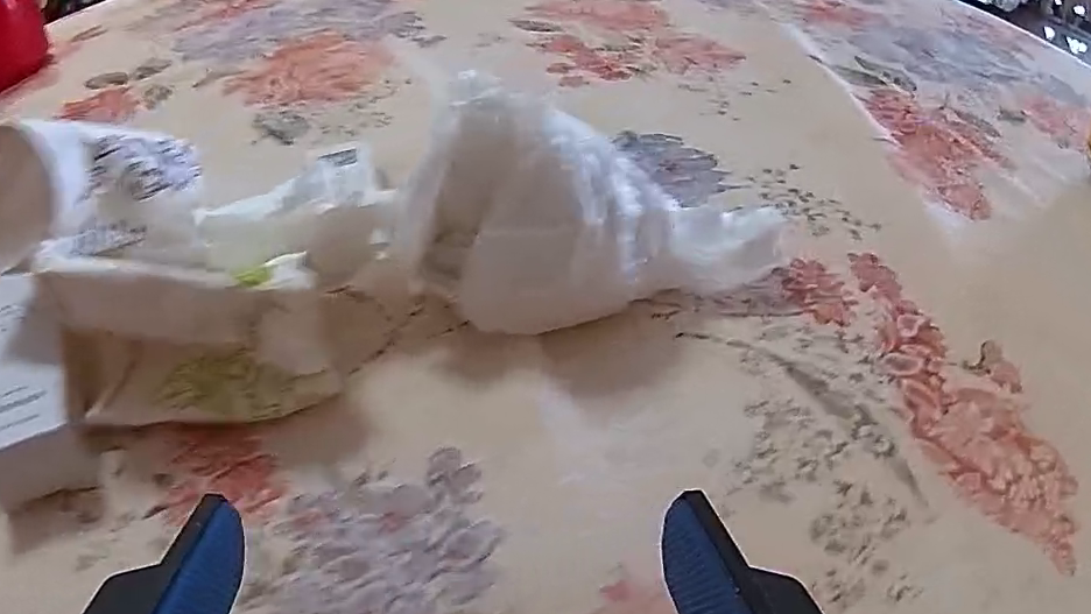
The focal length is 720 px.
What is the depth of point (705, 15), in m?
0.497
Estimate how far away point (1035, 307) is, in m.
0.217
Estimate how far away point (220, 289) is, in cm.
18.8
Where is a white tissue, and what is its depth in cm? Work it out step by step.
Position in the image: (529, 223)
Edges: (537, 332), (622, 153)
Size in the image = √((622 − 537)² + (332 − 153)²) = 198 px
True size ≈ 6.0 cm
Depth = focal length × true size / size in the image = 720 × 6.0 / 198 = 21.8 cm
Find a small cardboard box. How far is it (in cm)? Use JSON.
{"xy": [30, 449], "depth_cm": 17.9}
